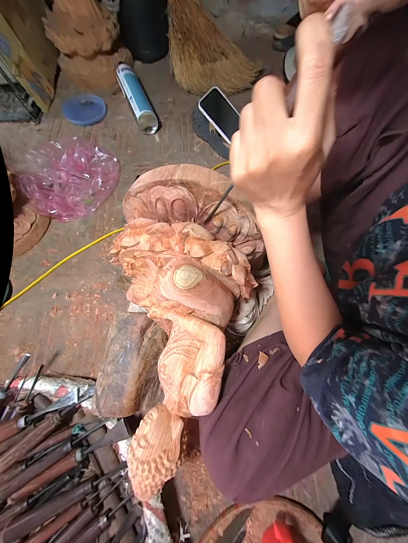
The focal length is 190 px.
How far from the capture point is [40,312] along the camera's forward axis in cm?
44.0

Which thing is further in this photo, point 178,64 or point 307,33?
point 178,64

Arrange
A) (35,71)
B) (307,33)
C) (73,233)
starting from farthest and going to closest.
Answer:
1. (35,71)
2. (73,233)
3. (307,33)

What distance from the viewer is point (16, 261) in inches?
18.73

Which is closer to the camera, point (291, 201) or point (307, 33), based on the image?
point (307, 33)

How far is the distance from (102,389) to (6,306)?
341 mm

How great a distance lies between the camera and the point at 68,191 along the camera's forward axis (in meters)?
0.533

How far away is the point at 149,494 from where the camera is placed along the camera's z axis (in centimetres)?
22.6

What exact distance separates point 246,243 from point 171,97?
0.720 metres

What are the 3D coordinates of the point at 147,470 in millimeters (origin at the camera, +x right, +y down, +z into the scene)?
(-66, 235, 220)

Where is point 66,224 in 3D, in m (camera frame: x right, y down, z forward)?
(-0.382, -0.131, 0.517)

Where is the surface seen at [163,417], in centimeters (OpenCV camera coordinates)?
(-5.5, 19.7, 25.2)

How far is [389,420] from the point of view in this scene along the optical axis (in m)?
0.147

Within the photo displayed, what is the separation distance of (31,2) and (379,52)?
1048 mm

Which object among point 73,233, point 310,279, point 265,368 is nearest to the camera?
point 310,279

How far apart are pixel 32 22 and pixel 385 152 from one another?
42.21 inches

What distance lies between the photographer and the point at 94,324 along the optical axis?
0.434 meters

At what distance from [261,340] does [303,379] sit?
0.288 ft

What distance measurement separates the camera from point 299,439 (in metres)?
0.222

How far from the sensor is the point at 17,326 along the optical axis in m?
0.430

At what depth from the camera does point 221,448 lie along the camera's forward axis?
0.214 metres

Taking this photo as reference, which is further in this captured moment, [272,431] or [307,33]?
[272,431]

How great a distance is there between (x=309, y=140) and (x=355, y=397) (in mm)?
215
